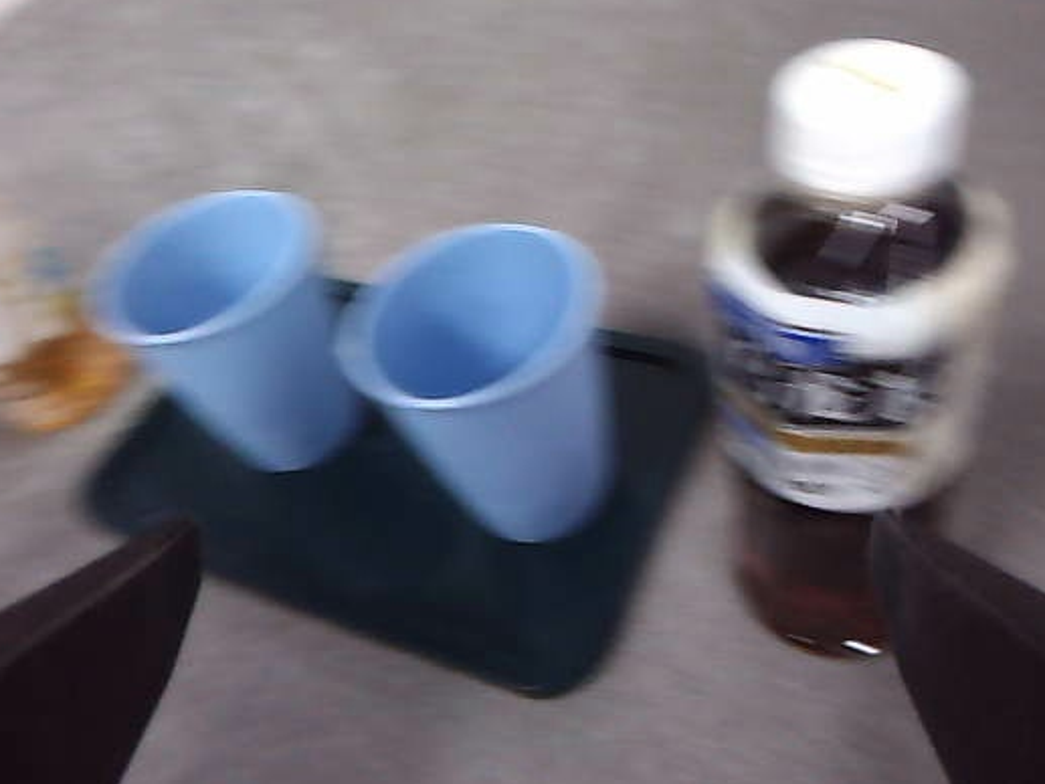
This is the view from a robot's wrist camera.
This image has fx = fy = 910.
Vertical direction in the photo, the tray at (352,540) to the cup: up.
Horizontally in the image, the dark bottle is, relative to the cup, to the right.
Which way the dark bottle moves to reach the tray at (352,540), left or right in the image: left.
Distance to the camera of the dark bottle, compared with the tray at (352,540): closer.
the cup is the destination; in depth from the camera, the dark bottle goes farther
